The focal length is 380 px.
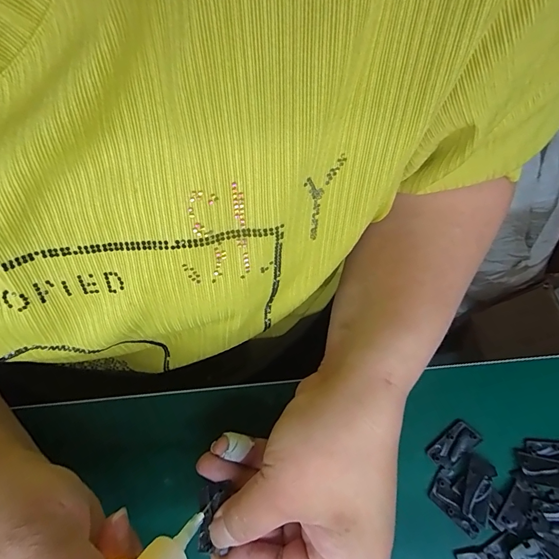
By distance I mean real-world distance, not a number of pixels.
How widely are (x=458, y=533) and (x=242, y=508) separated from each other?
137 mm

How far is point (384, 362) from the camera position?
0.188 m

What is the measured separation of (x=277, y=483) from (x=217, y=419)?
0.121 meters

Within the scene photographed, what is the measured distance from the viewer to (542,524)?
8.85 inches

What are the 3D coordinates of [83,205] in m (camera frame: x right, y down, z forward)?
(-0.079, -0.030, 0.153)

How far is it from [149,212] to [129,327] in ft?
0.210

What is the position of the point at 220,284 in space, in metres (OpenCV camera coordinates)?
(-0.028, 0.002, 0.179)

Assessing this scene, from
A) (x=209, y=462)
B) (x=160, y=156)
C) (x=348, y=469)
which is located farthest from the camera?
(x=209, y=462)

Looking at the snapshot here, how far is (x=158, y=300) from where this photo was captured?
17.8 cm

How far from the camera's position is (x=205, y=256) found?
16.9 centimetres

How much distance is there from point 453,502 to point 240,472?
0.130 m

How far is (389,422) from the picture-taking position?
0.178 metres

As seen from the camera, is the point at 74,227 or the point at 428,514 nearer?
the point at 74,227

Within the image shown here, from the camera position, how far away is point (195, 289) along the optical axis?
7.02 inches

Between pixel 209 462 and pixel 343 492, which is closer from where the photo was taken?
pixel 343 492

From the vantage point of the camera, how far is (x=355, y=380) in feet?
0.601

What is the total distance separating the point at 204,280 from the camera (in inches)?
6.93

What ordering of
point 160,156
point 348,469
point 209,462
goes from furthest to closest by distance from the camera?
point 209,462
point 348,469
point 160,156

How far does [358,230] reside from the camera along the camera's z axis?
0.598 ft

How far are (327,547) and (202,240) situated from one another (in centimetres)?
14.6

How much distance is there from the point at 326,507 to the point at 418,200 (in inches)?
6.89

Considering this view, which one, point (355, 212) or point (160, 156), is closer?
point (160, 156)

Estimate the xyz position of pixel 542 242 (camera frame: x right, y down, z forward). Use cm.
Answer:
(56.7, -8.1, 81.4)
